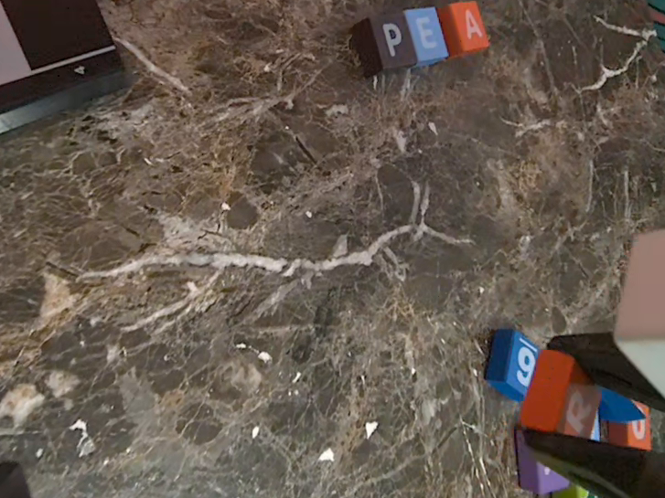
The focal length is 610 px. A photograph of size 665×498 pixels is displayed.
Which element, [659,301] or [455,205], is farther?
[455,205]

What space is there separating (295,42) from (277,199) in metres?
0.080

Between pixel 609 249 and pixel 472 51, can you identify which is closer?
pixel 472 51

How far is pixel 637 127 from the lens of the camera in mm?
530

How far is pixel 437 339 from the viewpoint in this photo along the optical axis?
0.353 metres

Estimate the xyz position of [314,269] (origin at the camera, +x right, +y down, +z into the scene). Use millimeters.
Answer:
(-9, 7, 305)

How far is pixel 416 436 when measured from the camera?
13.25 inches

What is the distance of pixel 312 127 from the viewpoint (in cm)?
31.2

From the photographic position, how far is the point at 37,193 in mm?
230

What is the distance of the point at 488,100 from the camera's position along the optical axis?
40.5 cm

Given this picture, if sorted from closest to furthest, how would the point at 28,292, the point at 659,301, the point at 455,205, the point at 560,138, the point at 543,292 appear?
the point at 659,301 < the point at 28,292 < the point at 455,205 < the point at 543,292 < the point at 560,138

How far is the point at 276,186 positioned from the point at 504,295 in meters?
0.174

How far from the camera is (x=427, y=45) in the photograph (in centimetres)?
35.1

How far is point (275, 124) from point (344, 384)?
4.82 inches

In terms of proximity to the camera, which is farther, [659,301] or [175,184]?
[175,184]

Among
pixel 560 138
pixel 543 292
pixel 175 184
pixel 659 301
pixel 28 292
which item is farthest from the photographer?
pixel 560 138

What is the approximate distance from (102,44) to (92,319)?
0.097 m

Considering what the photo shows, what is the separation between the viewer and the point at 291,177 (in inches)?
11.88

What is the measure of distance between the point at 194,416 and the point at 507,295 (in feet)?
0.701

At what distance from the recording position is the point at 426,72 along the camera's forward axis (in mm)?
370

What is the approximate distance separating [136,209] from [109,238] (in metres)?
0.016

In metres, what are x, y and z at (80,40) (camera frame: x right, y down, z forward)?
(-0.091, -0.071, 0.214)

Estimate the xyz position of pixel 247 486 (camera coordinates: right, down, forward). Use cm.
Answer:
(-3.6, 9.0, 27.5)
